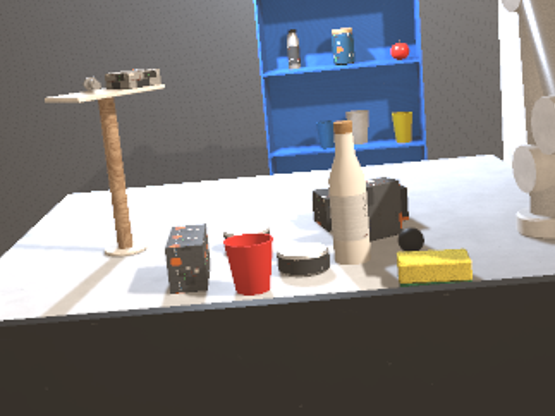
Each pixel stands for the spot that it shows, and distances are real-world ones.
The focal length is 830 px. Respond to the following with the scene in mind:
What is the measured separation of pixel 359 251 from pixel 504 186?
58.3cm

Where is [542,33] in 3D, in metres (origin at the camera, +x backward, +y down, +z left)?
(-1.270, -0.262, -0.395)

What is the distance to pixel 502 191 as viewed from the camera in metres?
1.77

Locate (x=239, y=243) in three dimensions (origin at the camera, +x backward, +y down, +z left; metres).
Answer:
(-1.297, 0.055, 0.060)

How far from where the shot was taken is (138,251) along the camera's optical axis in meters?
1.54

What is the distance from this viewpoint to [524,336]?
892 mm

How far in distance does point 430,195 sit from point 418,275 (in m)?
0.59

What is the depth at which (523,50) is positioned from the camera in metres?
1.39

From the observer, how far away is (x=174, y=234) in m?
1.35

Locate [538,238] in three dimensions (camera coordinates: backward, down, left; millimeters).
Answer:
(-1415, 50, -433)

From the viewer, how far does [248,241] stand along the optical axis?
1.30 m

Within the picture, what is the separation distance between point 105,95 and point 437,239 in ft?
2.07

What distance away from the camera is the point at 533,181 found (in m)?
1.39

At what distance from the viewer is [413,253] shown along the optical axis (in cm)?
127.7

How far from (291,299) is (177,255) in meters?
0.43

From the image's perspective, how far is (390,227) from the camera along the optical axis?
150.4cm

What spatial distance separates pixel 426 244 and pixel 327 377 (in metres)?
0.59
